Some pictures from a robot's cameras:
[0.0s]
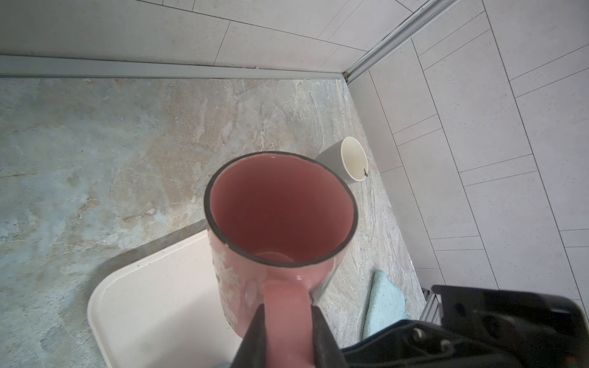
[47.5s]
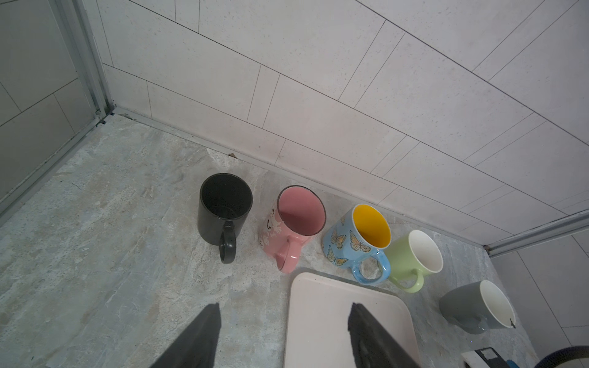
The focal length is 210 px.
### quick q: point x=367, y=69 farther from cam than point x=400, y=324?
No.

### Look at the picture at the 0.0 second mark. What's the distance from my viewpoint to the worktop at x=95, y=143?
I'd estimate 24.6 cm.

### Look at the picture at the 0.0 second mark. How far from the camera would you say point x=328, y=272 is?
Somewhere near 9.8 cm.

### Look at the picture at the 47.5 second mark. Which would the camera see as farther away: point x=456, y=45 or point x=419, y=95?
Farther: point x=419, y=95

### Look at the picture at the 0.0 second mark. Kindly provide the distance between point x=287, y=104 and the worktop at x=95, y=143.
Just about 33.9 cm.

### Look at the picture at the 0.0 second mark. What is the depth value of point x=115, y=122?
I'd say 26.2 cm.

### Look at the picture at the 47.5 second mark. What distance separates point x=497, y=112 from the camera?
That's 39.0 cm.

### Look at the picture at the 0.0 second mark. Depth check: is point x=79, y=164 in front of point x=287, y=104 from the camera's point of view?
Yes.

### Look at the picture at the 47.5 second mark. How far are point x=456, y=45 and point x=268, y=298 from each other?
I'd say 48.9 cm.

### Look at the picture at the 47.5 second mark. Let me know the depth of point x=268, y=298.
Roughly 35.5 cm from the viewpoint.

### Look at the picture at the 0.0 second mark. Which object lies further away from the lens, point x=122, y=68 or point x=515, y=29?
My answer is point x=515, y=29.

